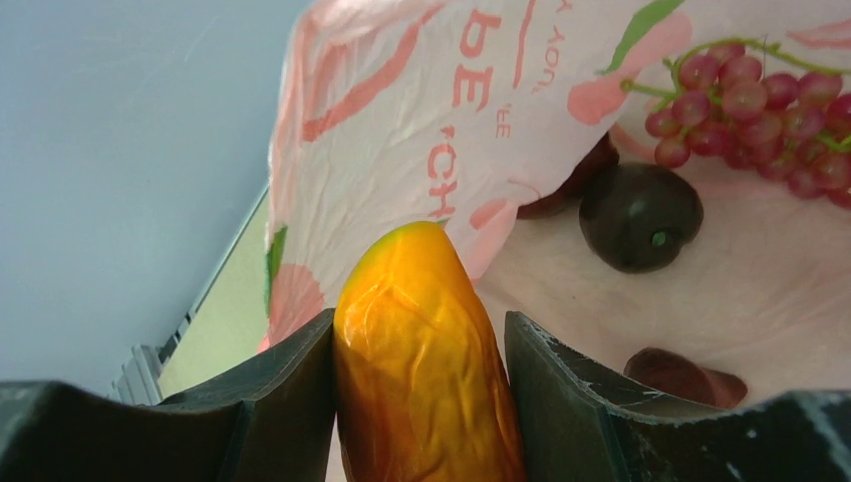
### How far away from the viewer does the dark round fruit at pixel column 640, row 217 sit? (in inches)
9.2in

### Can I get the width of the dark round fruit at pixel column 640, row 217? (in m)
0.060m

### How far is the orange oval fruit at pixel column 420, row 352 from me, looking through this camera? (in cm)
11.3cm

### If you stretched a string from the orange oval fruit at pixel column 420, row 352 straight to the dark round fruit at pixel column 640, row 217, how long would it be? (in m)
0.173m

